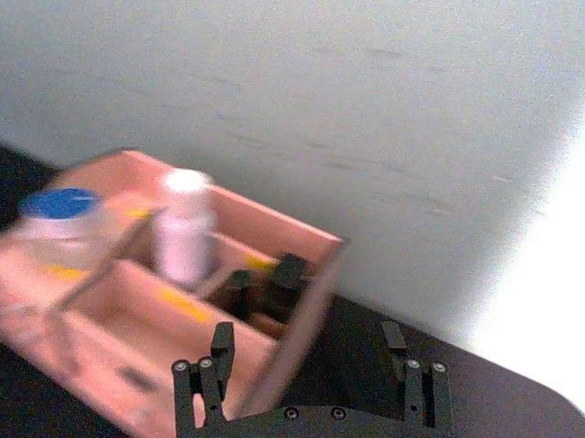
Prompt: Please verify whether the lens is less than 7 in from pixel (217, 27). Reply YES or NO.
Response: NO

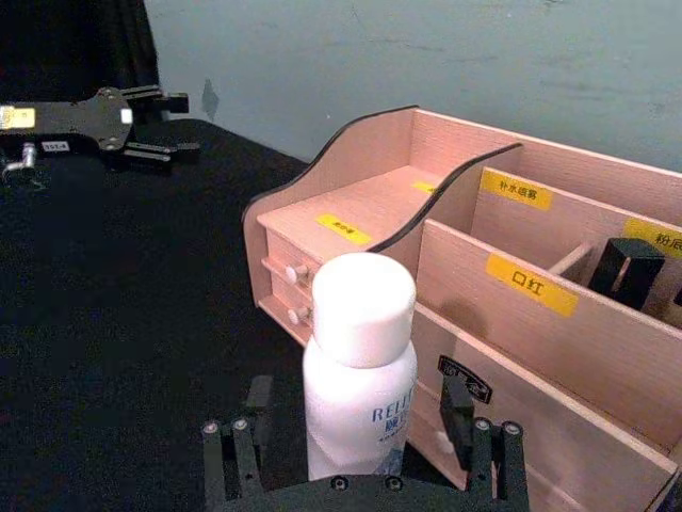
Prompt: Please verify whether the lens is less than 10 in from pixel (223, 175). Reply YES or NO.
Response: NO

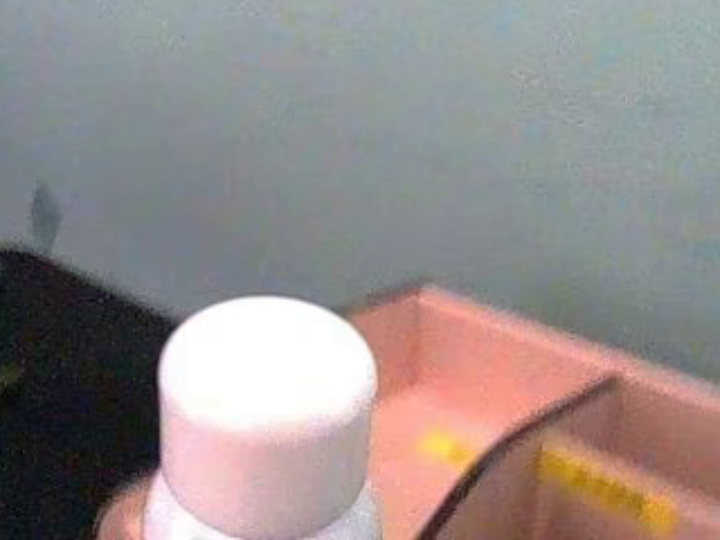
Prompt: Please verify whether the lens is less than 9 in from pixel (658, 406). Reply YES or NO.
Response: NO

